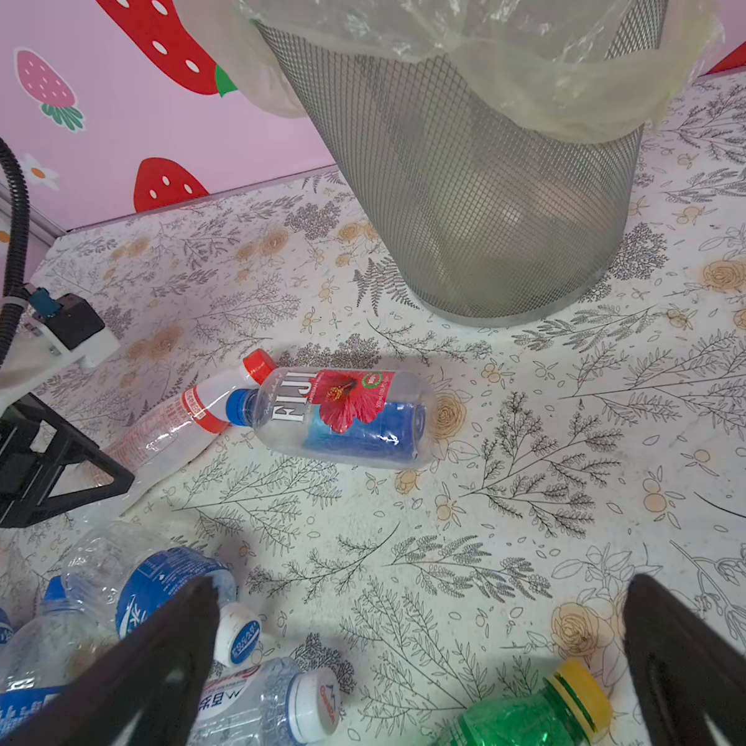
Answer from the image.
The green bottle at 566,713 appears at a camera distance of 0.21 meters.
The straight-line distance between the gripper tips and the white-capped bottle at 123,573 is 0.32 meters.
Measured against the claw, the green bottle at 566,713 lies right.
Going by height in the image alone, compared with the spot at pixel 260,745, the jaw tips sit higher.
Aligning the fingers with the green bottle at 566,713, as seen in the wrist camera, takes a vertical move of 0.16 meters down.
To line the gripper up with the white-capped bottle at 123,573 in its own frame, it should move 0.22 meters left and 0.17 meters down.
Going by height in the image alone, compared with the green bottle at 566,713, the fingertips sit higher.
